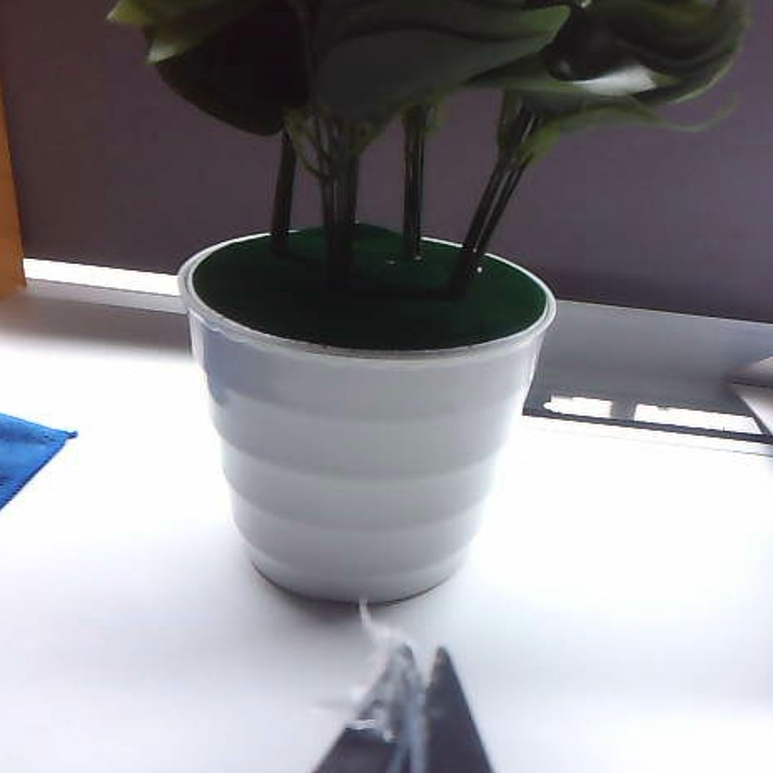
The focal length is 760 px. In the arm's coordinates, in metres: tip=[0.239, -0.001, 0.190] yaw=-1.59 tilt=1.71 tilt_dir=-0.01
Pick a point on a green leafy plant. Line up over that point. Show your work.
Green leafy plant: at (318, 59)
Where the gripper would land: below the image
Error right in the image ~ -0.052 m
Error up in the image ~ 0.180 m
Image right, in the arm's axes = (cos(yaw), sin(yaw)) = (cos(-1.59), sin(-1.59)) = (-0.019, -1.000)
Image up, in the arm's axes = (-sin(yaw), cos(yaw)) = (1.000, -0.019)
Move = error right * image right + error up * image up = -0.052 * (-0.019, -1.000) + 0.180 * (1.000, -0.019) = (0.181, 0.049) m
Target = tip + move = (0.239, -0.001) + (0.181, 0.049) = (0.420, 0.048) m
Distance to move = sqrt(0.181**2 + 0.049**2) = 0.188 m
Lined up already (within 0.02 m)? 0.188 >= 0.02, so no
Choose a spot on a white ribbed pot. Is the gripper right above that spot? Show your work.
White ribbed pot: at (363, 451)
Where the gripper would land: below the image
Error right in the image ~ -0.037 m
Error up in the image ~ 0.185 m
Image right, in the arm's axes = (cos(yaw), sin(yaw)) = (cos(-1.59), sin(-1.59)) = (-0.019, -1.000)
Image up, in the arm's axes = (-sin(yaw), cos(yaw)) = (1.000, -0.019)
Move = error right * image right + error up * image up = -0.037 * (-0.019, -1.000) + 0.185 * (1.000, -0.019) = (0.186, 0.033) m
Target = tip + move = (0.239, -0.001) + (0.186, 0.033) = (0.425, 0.032) m
Distance to move = sqrt(0.186**2 + 0.033**2) = 0.189 m
Lined up (within 0.02 m)? 0.189 >= 0.02, so no
